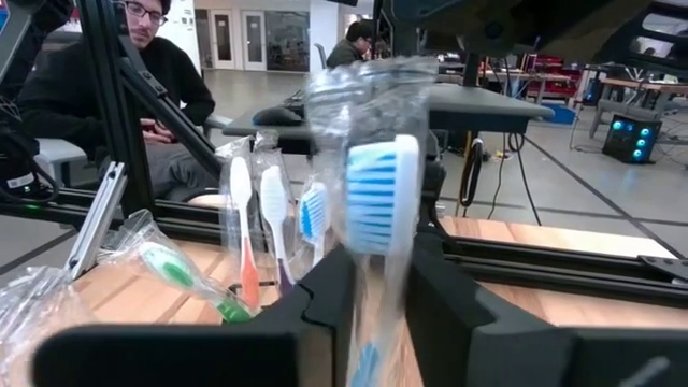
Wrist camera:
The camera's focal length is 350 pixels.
Tool tip up/down in camera frame to the wrapped toothbrush at column 378, row 204 ... up
range to the wrapped toothbrush at column 378, row 204 ... 3.6 in
